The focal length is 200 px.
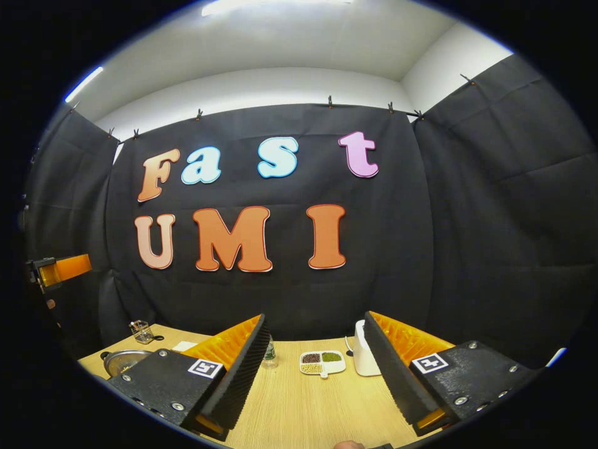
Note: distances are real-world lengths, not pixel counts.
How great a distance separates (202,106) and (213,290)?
132.0 centimetres

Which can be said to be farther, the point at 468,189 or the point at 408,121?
the point at 408,121

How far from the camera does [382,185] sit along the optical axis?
2.943 feet

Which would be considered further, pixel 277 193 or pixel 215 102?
pixel 215 102

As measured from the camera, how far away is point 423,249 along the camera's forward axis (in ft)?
2.737

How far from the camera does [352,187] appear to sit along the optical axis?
88.9 cm

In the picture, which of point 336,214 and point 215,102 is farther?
point 215,102

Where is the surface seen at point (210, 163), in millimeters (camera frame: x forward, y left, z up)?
(879, 444, 341)

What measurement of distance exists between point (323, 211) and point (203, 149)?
71.5 cm

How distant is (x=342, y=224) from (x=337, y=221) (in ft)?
0.090

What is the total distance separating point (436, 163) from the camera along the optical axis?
885 mm

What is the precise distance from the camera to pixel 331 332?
2.532 feet

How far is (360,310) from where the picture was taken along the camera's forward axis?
78.7cm

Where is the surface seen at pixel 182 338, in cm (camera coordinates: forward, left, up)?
(64.0, 53.8, -57.3)

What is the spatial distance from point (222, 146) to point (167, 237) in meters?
0.575

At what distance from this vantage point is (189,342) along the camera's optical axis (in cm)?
61.4

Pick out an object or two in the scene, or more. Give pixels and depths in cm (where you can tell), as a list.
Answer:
- white appliance [365, 358]: 40.4 cm
- glass [141, 331]
- divided dish [321, 362]: 51.5 cm
- pot [124, 360]

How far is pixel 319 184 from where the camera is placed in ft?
2.900
